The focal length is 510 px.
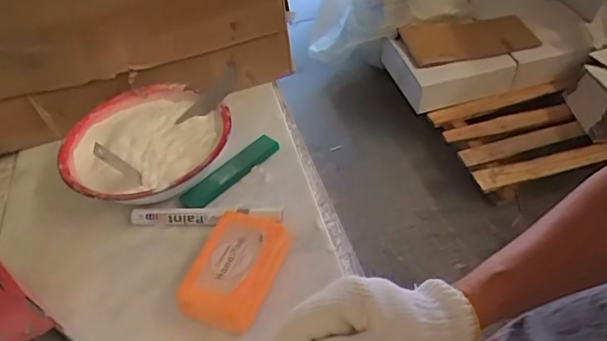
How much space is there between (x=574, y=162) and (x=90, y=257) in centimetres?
129.6

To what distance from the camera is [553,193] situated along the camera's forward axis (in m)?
1.354

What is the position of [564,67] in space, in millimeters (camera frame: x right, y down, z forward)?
(778, -309, 1518)

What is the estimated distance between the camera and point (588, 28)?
1.484 meters

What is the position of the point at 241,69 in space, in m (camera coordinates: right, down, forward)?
(-0.074, -0.121, 0.605)

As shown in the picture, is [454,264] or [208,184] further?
[454,264]

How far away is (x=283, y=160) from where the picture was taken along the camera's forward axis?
0.534 m

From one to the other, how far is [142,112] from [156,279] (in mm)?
196

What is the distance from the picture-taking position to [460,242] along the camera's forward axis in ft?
4.387

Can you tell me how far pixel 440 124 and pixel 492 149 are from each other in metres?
0.164

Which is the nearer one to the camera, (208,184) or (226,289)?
(226,289)

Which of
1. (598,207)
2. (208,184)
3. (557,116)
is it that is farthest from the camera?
(557,116)

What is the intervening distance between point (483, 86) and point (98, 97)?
123.1 cm

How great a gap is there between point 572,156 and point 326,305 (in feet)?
4.179

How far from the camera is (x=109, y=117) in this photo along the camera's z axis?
0.549 metres

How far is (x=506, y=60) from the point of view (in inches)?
57.93

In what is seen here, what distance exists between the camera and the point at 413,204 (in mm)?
1515

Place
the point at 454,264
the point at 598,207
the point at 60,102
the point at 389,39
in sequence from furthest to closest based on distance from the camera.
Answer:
1. the point at 389,39
2. the point at 454,264
3. the point at 60,102
4. the point at 598,207

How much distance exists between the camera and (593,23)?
4.849 ft

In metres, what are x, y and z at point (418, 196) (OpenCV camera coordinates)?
(0.346, 0.080, 1.533)

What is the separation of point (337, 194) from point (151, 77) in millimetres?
982

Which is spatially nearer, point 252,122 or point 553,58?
point 252,122

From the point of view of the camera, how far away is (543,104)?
60.44 inches
